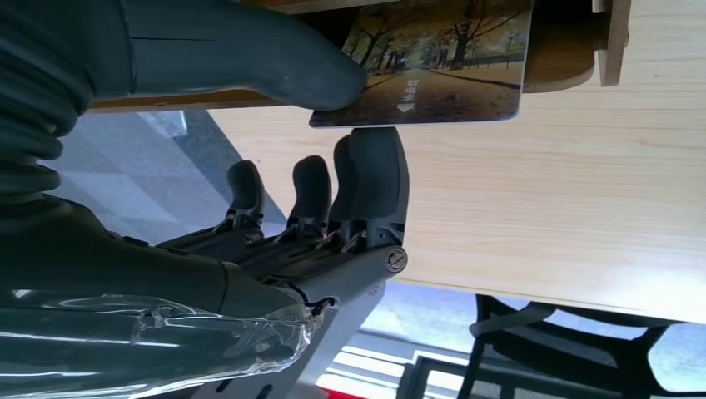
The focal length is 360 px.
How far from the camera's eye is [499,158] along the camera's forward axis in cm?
29.5

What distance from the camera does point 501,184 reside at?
31.7 cm

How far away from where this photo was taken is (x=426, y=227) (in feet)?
1.26

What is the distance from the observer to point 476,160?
0.30 m

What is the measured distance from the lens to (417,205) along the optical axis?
36.1 centimetres

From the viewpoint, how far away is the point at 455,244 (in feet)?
1.30

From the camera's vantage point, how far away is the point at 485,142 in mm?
285

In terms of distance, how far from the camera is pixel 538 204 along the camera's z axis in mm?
326
